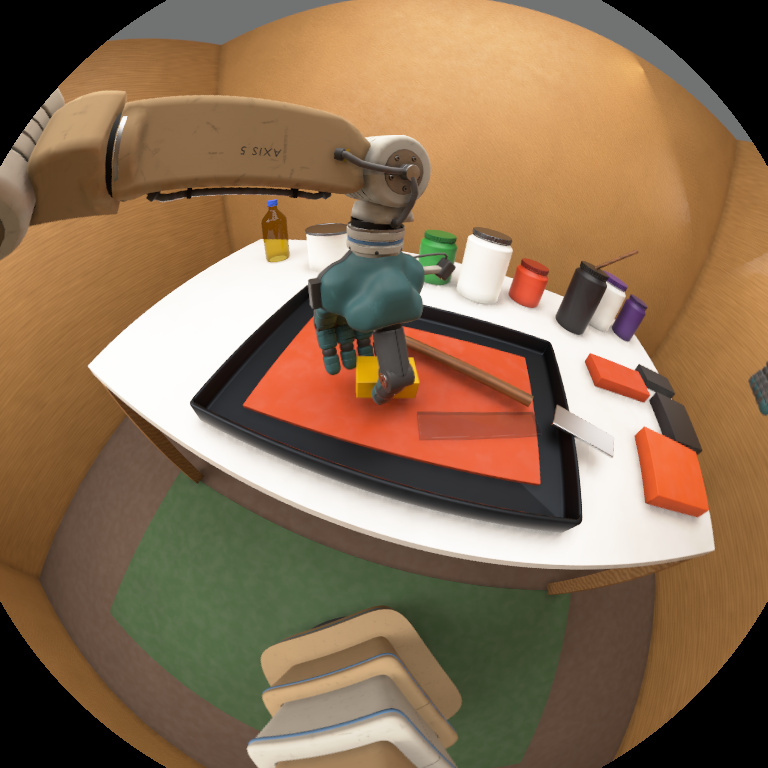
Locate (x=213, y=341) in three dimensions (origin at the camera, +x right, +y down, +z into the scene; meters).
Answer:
(-0.410, -0.102, 0.544)

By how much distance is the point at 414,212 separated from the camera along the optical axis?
128.2cm

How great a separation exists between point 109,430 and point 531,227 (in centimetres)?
281.6

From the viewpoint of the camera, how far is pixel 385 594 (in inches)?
30.66

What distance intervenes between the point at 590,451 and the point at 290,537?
1.048m

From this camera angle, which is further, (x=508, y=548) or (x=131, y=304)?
(x=131, y=304)

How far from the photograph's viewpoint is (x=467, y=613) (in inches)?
28.29

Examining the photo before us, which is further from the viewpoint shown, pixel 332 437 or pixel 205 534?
pixel 205 534

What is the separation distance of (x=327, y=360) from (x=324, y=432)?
0.352 feet

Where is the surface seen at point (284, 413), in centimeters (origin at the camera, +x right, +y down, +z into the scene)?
(-15.9, 4.7, 40.3)

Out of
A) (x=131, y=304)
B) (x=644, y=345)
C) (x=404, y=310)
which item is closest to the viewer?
(x=404, y=310)

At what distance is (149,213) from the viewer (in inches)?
36.05

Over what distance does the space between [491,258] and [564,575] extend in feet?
4.376

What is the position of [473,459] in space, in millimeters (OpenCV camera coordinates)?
(133, 112, 369)

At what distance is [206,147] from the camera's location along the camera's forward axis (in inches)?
3.51

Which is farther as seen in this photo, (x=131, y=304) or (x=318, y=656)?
(x=131, y=304)

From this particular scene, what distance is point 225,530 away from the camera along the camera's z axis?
871 mm

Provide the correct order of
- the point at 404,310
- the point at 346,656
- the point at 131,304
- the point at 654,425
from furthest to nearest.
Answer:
1. the point at 131,304
2. the point at 654,425
3. the point at 346,656
4. the point at 404,310

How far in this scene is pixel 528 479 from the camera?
346mm

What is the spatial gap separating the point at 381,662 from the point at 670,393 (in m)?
1.117

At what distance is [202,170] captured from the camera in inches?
3.88

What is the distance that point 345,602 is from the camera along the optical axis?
745 mm

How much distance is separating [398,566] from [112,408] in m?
1.871
